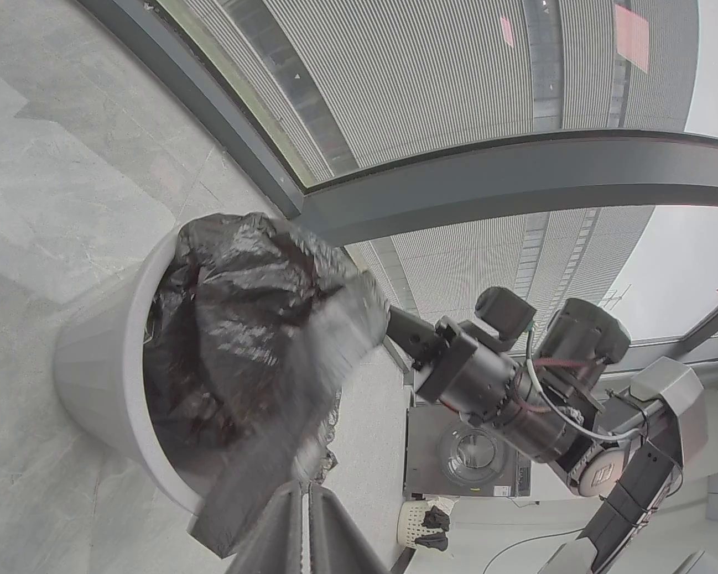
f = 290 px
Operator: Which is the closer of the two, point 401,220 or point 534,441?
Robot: point 534,441
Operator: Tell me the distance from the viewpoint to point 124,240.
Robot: ~29.0 cm
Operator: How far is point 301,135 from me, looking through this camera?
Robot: ~58.2 cm
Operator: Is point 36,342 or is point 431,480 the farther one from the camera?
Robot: point 431,480
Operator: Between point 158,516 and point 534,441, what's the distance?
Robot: ~44.5 cm
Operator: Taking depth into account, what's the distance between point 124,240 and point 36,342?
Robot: ~16.8 cm
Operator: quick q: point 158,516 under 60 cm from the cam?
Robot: yep
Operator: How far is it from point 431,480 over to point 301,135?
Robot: ~189.9 cm
